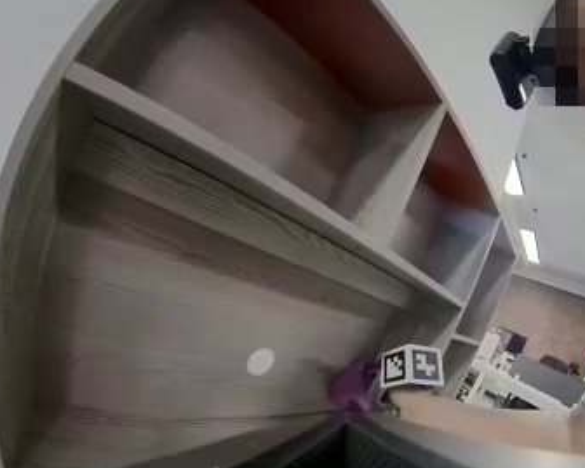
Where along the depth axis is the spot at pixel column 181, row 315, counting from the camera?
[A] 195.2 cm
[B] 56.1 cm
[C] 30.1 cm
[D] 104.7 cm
C
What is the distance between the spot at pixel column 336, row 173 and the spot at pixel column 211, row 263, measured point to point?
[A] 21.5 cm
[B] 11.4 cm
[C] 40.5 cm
A
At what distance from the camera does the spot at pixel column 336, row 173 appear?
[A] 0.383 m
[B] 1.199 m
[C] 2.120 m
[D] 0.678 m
A
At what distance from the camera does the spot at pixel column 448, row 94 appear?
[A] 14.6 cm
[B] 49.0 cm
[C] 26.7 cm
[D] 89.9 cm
B
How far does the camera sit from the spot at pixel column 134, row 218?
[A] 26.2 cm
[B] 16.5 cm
A
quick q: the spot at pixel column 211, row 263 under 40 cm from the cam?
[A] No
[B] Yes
B
